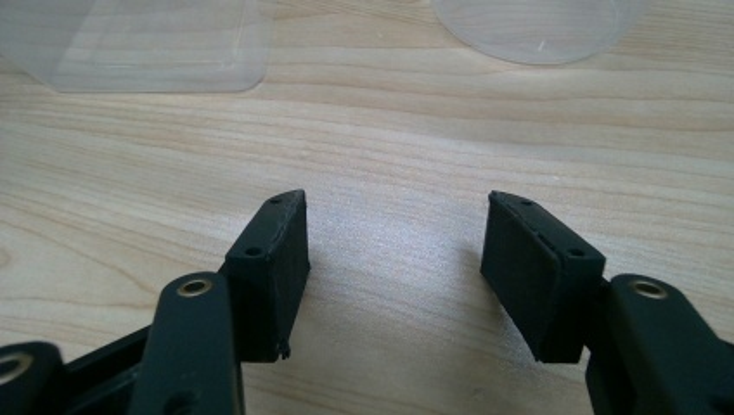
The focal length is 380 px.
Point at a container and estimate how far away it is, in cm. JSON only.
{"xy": [523, 30], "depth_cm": 16.1}
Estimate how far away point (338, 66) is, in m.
0.149
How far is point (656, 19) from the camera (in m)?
0.165
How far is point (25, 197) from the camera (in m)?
0.119
